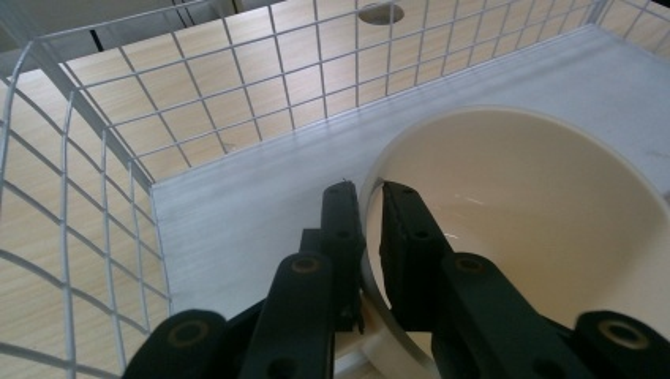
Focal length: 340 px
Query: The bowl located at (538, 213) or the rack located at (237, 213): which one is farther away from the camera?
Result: rack
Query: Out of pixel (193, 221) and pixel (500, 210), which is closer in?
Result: pixel (500, 210)
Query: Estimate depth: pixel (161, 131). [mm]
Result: 277
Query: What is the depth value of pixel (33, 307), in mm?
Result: 193
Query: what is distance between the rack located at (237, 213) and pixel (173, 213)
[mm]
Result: 41
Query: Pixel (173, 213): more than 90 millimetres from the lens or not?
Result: yes
